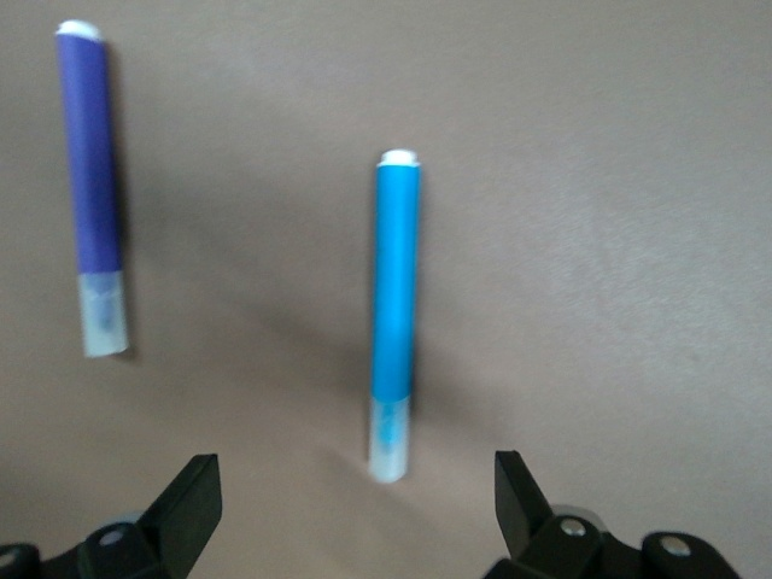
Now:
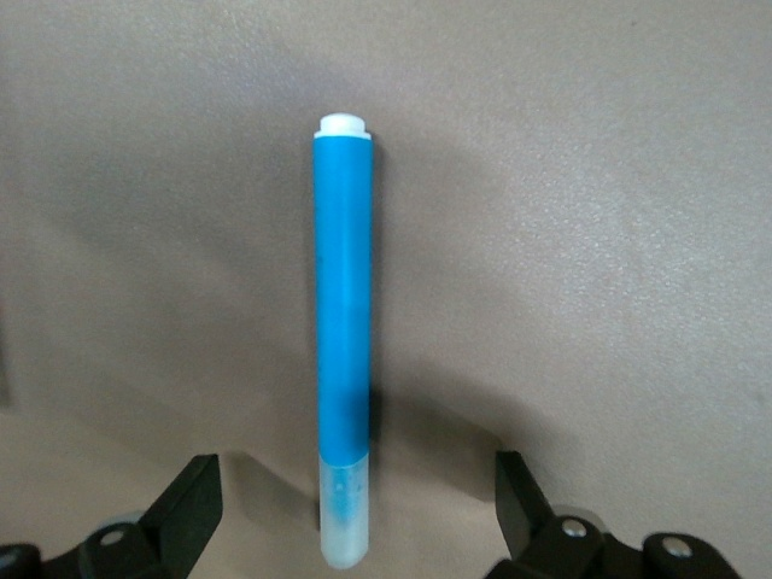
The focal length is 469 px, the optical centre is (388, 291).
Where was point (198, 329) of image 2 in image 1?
[284, 302]
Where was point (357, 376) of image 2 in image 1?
[403, 335]
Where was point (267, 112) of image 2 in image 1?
[343, 146]
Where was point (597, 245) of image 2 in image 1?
[576, 244]
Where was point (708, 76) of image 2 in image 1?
[651, 129]
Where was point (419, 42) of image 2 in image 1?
[452, 101]
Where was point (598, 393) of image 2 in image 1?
[578, 353]
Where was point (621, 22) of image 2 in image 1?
[591, 91]
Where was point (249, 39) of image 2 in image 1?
[333, 96]
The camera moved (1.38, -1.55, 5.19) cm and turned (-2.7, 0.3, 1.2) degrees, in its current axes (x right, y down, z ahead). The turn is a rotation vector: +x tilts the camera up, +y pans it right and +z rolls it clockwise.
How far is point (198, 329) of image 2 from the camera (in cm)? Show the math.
Match in image 1: (284, 302)
Lens distortion: small
Without the rotation = (284, 302) rotated by (2.7, -0.3, -1.2) degrees = (281, 282)
Parallax in x = 281 - 198 = 83 px
Pixels from centre = 281 - 388 = -107 px
Depth = (focal length · move right - pixels from centre · move ahead) / parallax = (469 · 1.38 - (-107) · 5.19) / 83 = (647.22 - (-555.33)) / 83 = 1202.55 / 83 = 14.5 cm
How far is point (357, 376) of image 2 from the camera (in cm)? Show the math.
Match in image 1: (403, 335)
Lens distortion: small
Without the rotation = (403, 335) rotated by (2.7, -0.3, -1.2) degrees = (401, 312)
Parallax in y = 312 - 376 = -64 px
Pixels from centre = 312 - 291 = 21 px
Depth = (focal length · move down - pixels from centre · move ahead) / parallax = (469 · (-1.55) - 21 · 5.19) / (-64) = (-726.95 - 108.99) / (-64) = -835.94 / (-64) = 13.1 cm
